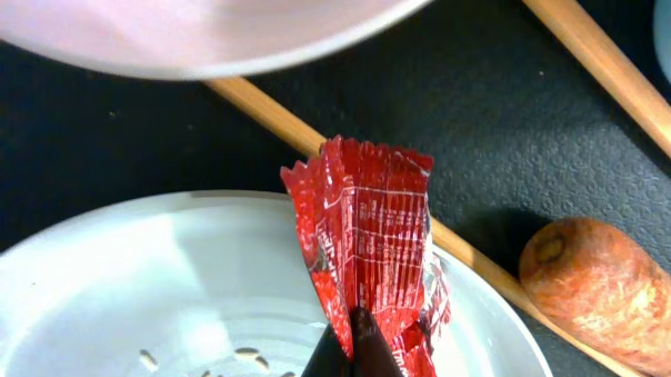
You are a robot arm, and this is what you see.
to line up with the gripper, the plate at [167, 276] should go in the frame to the right.
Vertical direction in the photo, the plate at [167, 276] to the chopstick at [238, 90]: up.
